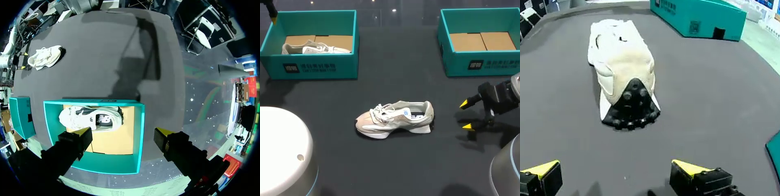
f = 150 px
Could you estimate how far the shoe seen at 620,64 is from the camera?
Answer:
0.167 metres
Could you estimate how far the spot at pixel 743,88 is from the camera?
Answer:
0.332 metres
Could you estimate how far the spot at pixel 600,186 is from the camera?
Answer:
0.159 metres
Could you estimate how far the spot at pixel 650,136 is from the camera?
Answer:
0.220 metres
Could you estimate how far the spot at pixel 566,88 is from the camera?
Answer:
0.272 metres
